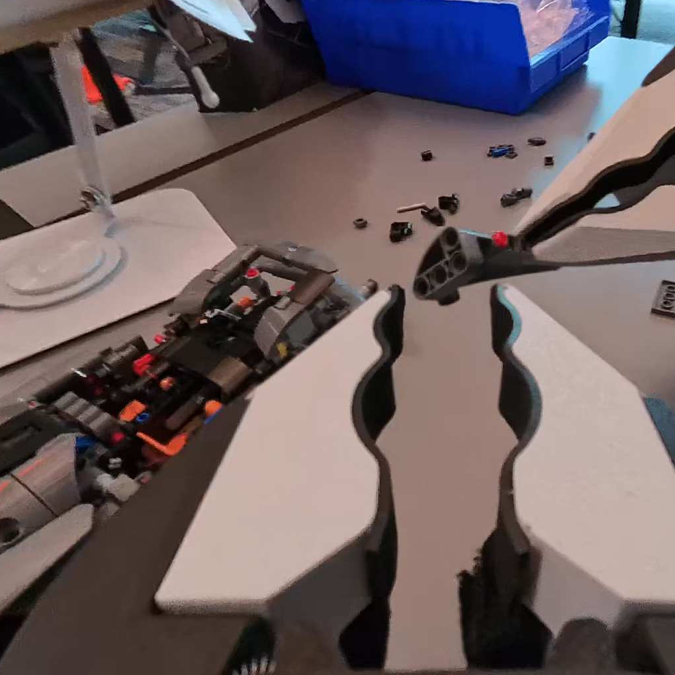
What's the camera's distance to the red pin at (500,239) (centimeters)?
The depth is 16.0 cm.

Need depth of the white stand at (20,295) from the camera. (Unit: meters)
The white stand at (20,295) sits about 0.423 m away.

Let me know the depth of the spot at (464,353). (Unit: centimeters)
30.1 cm.

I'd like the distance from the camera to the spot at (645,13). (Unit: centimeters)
That's 305.1 cm.

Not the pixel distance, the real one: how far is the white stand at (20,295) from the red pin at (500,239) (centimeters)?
Around 36.9 cm, point to point.

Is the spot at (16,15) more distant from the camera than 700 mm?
No

